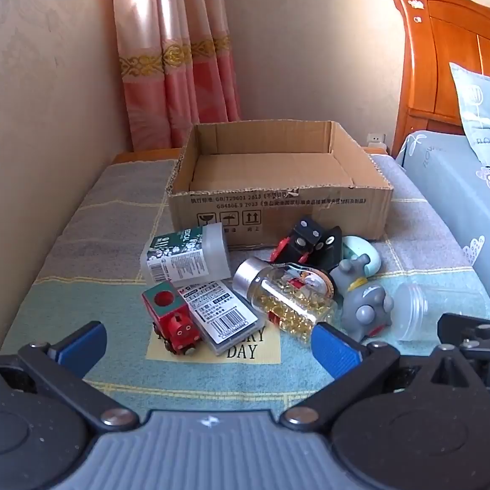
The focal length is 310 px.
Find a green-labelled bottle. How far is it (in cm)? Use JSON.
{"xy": [187, 253], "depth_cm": 29.0}
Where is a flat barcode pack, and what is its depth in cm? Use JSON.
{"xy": [221, 316], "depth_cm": 28.4}
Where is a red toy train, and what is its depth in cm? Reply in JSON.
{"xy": [171, 320], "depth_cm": 24.7}
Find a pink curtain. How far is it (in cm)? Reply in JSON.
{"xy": [175, 51], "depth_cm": 55.4}
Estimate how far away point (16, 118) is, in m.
0.323
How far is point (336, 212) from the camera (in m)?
0.323
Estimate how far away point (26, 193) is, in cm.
36.0
